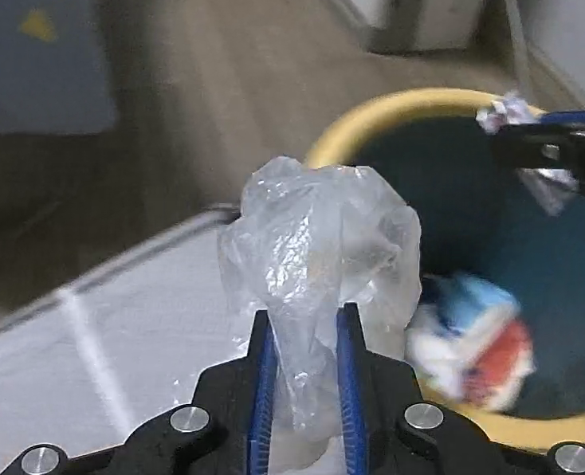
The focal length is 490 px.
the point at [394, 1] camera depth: 74.6 cm.
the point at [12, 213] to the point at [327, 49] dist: 58.9 cm.
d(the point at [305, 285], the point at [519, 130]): 11.7 cm.
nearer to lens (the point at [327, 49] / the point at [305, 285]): The point at [305, 285].
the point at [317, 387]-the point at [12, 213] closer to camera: The point at [317, 387].
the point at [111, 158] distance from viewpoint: 63.0 cm.
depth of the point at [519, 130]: 18.1 cm.
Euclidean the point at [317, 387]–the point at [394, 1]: 77.4 cm.
